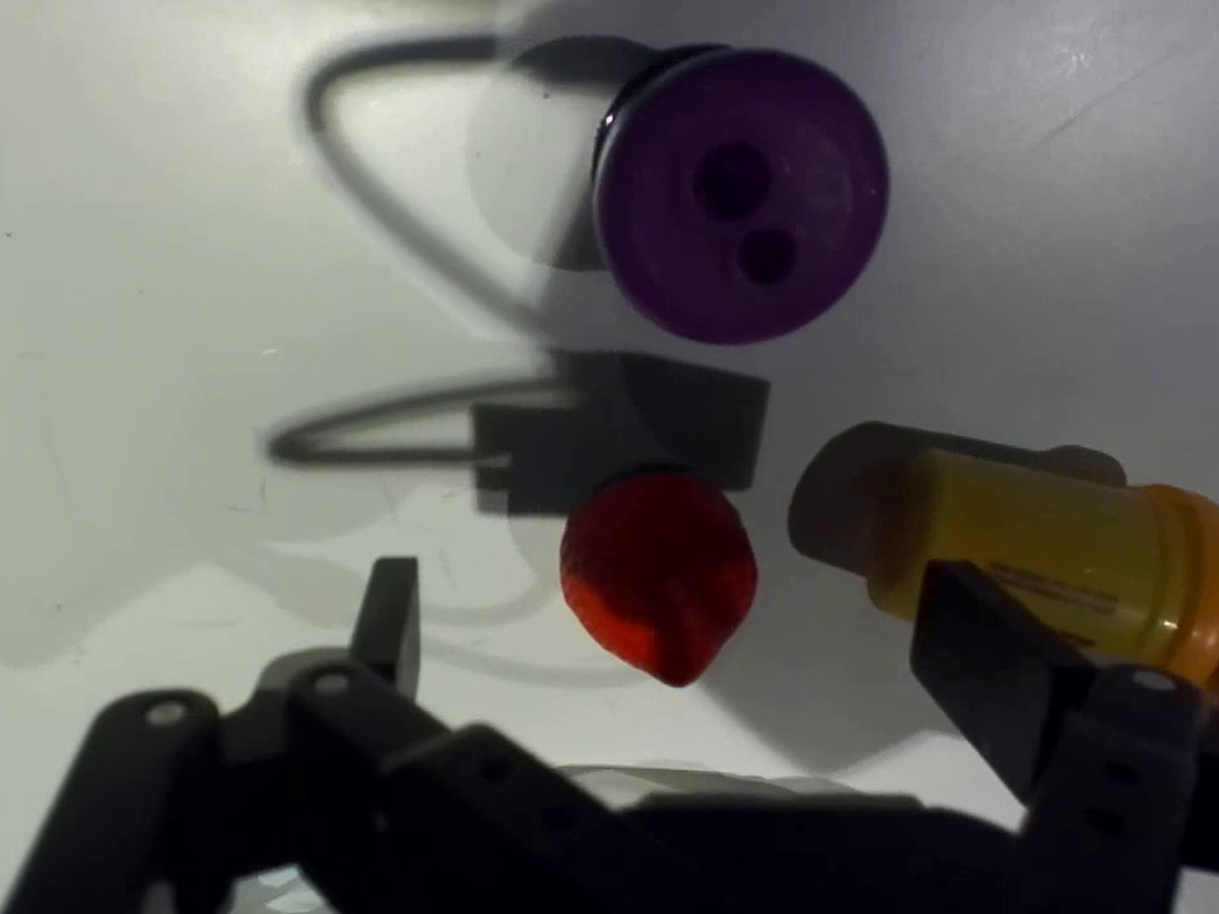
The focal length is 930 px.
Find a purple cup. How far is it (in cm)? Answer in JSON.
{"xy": [737, 156], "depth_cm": 14.1}
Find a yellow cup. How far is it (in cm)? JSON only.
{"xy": [1115, 560], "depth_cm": 18.5}
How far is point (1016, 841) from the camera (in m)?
0.079
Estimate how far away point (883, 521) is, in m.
0.223
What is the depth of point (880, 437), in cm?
21.9
